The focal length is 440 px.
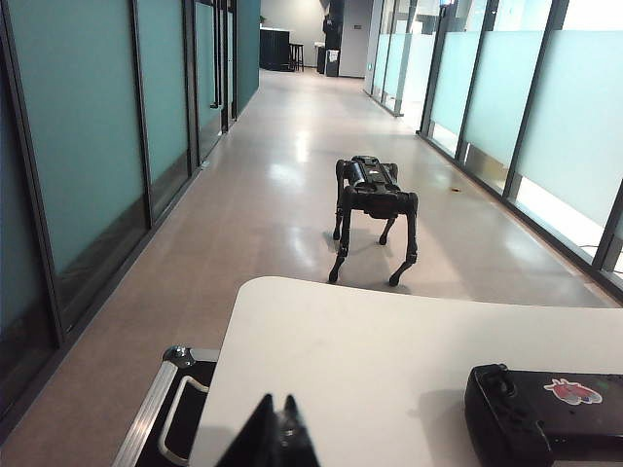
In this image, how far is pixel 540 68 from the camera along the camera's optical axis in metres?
3.011

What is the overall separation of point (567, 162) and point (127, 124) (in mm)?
2449

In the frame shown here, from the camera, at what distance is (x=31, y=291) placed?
50.00 inches

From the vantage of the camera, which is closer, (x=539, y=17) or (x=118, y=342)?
(x=118, y=342)

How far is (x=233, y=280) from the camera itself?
6.616 feet

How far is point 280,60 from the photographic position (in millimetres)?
7215

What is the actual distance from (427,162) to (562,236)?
1.860 meters

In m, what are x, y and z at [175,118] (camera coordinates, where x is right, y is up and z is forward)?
(-0.898, 0.728, 2.766)

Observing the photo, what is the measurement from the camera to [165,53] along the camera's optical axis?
2463mm

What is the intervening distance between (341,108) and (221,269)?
479.3cm

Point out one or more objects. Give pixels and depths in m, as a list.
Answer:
- robot dog (373, 215): 1.908 m
- remote control (545, 413): 0.380 m

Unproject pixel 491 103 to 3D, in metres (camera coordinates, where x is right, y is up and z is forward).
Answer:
(1.439, 1.103, 3.728)

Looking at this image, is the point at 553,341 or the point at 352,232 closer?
the point at 553,341

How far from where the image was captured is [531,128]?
10.212ft

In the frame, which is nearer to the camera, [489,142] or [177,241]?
[177,241]

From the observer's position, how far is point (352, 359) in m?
0.476

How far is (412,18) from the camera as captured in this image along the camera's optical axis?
5.755 m

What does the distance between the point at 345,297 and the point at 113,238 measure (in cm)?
160.2
